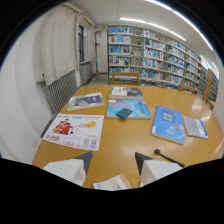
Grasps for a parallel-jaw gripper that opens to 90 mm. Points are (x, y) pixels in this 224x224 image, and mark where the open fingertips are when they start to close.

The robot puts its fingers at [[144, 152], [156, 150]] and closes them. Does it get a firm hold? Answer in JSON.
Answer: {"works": false, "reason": "finger_hits_object"}

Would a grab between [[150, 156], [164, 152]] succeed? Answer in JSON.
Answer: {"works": false, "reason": "slips"}

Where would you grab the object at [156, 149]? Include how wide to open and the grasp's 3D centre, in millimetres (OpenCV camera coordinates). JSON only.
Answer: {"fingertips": [[155, 156], [157, 147]], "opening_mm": 46, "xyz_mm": [182, 160, 296]}

